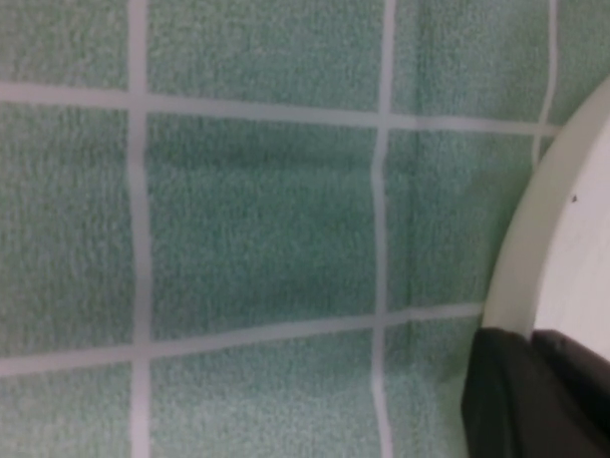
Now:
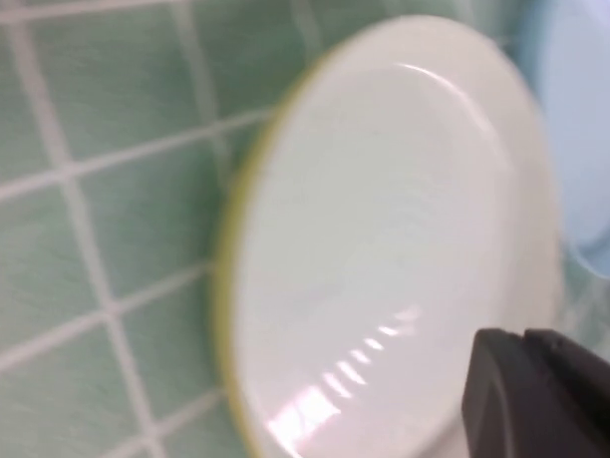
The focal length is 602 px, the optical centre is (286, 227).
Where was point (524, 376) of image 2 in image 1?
on the gripper
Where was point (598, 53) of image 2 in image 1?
out of view
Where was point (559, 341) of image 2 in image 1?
on the gripper
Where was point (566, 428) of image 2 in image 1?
on the gripper
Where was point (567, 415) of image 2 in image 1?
on the gripper
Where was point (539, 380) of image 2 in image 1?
on the gripper
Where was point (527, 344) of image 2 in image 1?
on the gripper
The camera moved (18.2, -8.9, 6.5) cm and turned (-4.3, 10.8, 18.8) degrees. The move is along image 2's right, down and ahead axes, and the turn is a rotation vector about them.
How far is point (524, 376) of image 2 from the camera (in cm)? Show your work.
In image 1: it moves with the camera, so can't triangulate
Estimated depth ~ 9.2 cm
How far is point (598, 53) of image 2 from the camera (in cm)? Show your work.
In image 1: out of view, so can't triangulate
Estimated depth ~ 34.3 cm
